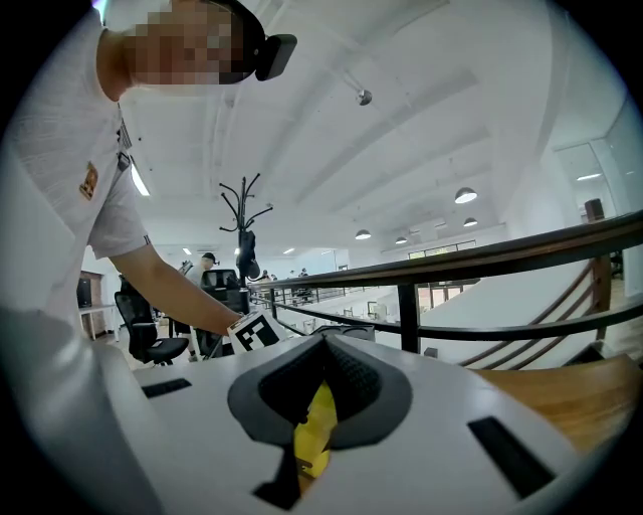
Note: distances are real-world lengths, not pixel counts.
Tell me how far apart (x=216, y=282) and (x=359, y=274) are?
1.49 metres

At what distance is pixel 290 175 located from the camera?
419.7 cm

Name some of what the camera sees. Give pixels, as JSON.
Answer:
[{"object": "yellow box", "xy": [319, 435]}]

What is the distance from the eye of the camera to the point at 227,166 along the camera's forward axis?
3.23 meters

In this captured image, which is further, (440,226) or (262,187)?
(440,226)

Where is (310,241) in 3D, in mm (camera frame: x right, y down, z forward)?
(-450, -648, 6256)

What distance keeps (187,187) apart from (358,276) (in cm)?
533.9

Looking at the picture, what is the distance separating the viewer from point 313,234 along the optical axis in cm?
628.3

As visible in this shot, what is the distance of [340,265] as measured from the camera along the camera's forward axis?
7330mm

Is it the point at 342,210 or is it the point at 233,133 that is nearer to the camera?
the point at 233,133

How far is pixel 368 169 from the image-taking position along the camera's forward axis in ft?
13.74

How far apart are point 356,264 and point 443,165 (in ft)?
17.66

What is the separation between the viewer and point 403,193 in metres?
5.24

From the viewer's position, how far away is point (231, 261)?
5529mm

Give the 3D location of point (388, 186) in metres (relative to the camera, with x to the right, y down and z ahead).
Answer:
(2.355, -2.510, 4.830)

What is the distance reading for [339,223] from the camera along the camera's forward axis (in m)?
6.75

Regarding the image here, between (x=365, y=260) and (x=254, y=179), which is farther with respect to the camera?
(x=365, y=260)

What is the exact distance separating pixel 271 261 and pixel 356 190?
4443 mm
